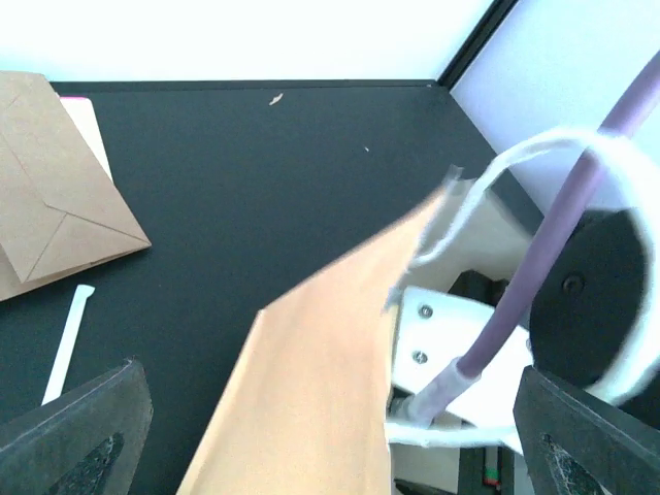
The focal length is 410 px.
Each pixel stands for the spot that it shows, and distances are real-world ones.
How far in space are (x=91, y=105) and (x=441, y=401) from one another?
20.67 inches

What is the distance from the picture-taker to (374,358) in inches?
6.40

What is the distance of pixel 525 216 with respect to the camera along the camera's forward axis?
2.411ft

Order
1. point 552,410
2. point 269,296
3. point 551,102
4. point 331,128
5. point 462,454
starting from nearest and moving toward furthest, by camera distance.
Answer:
point 552,410, point 462,454, point 269,296, point 331,128, point 551,102

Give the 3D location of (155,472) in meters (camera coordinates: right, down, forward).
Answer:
(-0.146, 0.185, 0.331)

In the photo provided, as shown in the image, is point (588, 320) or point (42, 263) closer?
point (588, 320)

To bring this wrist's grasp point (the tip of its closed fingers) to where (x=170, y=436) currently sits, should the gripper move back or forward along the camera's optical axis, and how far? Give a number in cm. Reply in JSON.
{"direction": "forward", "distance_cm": 25.3}

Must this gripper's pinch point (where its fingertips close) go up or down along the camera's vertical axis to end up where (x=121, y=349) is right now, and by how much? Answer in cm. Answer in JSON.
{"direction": "down", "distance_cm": 5.8}

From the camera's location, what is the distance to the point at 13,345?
0.338 meters

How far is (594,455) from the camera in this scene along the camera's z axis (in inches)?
2.66

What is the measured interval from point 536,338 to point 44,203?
43.3 cm

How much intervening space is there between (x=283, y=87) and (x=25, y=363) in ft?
1.698

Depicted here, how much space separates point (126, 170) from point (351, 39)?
0.434 meters

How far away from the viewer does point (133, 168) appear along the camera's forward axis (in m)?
0.469

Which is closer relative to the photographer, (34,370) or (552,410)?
(552,410)

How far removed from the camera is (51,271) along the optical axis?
13.95 inches

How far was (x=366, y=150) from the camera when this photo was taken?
655mm

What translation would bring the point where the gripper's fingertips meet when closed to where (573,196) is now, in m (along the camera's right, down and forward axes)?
(0.057, -0.046, 0.000)

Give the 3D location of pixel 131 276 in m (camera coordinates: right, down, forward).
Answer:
(-0.201, 0.027, 0.405)

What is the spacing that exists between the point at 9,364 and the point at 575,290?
40.9 cm

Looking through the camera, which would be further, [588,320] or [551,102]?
[551,102]

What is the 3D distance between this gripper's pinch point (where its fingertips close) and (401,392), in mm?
73

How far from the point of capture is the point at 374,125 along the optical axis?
0.697 m

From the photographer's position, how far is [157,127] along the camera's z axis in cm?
51.3

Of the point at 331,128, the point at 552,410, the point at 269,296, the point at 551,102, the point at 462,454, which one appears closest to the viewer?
the point at 552,410

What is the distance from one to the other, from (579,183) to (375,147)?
0.591 m

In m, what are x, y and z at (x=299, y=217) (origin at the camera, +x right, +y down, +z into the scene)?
(-0.041, -0.043, 0.529)
